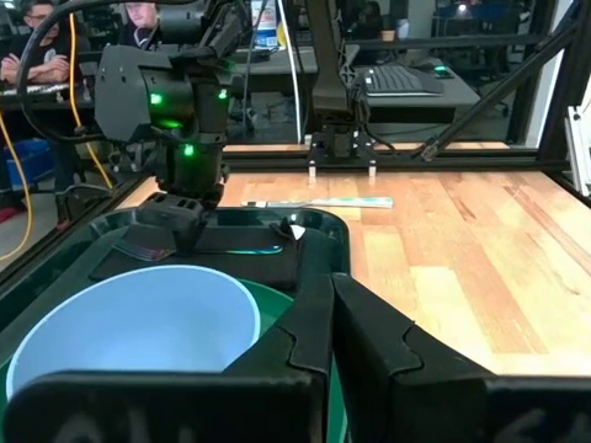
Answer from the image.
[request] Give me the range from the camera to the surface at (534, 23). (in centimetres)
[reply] 338.0 centimetres
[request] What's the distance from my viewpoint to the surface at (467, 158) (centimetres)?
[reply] 74.6 centimetres
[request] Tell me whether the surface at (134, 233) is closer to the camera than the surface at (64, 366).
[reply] no
